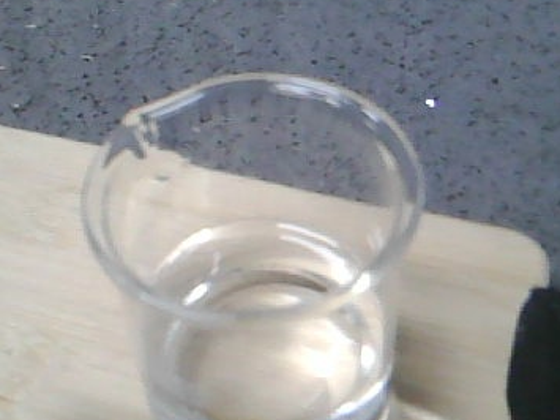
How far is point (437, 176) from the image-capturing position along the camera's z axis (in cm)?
22.1

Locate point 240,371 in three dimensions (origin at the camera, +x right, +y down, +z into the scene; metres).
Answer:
(-0.007, 0.028, 0.139)

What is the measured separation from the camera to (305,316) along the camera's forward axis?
108mm

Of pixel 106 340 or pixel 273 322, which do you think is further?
pixel 106 340

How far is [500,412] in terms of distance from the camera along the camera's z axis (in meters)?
0.151

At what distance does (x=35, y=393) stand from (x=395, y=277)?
0.078 m

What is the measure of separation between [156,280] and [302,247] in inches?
1.40

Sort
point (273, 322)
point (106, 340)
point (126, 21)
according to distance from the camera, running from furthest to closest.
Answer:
point (126, 21)
point (106, 340)
point (273, 322)

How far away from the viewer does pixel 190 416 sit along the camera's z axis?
14.3cm

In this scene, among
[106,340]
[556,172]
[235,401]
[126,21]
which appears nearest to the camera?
[235,401]

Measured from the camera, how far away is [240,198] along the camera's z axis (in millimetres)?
186

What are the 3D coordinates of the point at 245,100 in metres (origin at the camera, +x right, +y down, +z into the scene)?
(-0.006, -0.018, 0.127)

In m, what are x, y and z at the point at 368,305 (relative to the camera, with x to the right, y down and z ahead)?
(0.014, 0.015, 0.125)

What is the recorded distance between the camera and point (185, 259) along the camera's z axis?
0.560 ft

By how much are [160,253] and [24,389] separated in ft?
0.123

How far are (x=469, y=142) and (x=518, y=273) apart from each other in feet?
0.219

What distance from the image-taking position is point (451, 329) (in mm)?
164

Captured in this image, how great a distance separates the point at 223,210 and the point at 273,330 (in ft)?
0.220

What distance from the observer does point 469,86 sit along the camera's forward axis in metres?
0.250

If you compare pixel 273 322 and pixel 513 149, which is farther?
pixel 513 149

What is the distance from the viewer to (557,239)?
204 mm

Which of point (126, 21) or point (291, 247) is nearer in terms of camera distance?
point (291, 247)

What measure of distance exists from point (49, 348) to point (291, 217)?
0.201 feet
